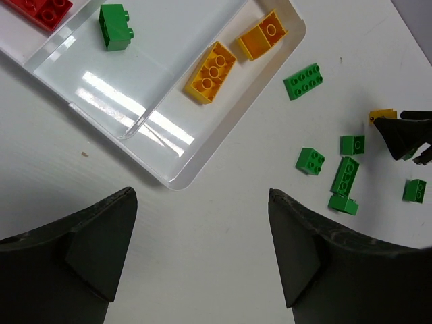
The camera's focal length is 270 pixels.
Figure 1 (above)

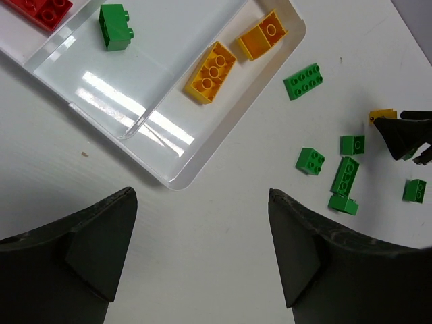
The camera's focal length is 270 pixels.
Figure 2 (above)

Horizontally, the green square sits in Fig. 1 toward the right.
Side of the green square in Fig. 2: right.
